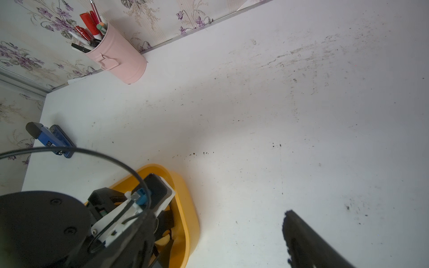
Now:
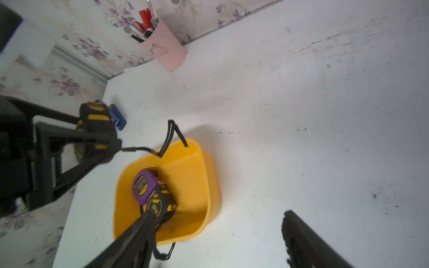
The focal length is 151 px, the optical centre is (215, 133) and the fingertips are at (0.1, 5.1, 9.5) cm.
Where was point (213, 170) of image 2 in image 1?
[189, 199]
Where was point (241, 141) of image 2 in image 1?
[217, 162]
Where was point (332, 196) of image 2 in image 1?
[312, 212]
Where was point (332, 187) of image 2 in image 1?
[310, 203]
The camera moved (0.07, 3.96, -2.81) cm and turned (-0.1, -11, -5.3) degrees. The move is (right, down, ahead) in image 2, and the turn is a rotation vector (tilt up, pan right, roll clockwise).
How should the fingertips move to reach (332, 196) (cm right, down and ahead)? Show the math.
In image 1: (312, 212)
Lens distortion: small
Without the rotation = (312, 212) rotated by (0.1, 11, 5.3) degrees = (350, 236)
Parallax in y = 236 - 196 = 40 px
Pixels from centre = 236 - 133 = 103 px
Depth = (focal length · move down - pixels from centre · move ahead) / parallax = (151 · 3.96 - 103 · (-2.81)) / 40 = (597.96 - (-289.43)) / 40 = 887.39 / 40 = 22.2 cm
Right of the camera ≈ 17.3 cm
Down from the camera ≈ 8.8 cm
From the fingertips = (right, down, depth) - fingertips = (17.3, 8.8, 22.2) - (0.1, 5.1, 9.5) = (17.2, 3.7, 12.7) cm
Between the fingers? no
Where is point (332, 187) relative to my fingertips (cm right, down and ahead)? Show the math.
In image 1: (310, 203)
Lens distortion: small
Without the rotation = (310, 203) rotated by (0.1, 11, 5.3) degrees = (348, 225)
Parallax in y = 225 - 187 = 38 px
Pixels from centre = 225 - 133 = 92 px
Depth = (focal length · move down - pixels from centre · move ahead) / parallax = (151 · 3.96 - 92 · (-2.81)) / 38 = (597.96 - (-258.52)) / 38 = 856.48 / 38 = 22.5 cm
Right of the camera ≈ 17.4 cm
Down from the camera ≈ 7.7 cm
From the fingertips = (right, down, depth) - fingertips = (17.4, 7.7, 22.5) - (0.1, 5.1, 9.5) = (17.3, 2.6, 13.0) cm
Between the fingers? no
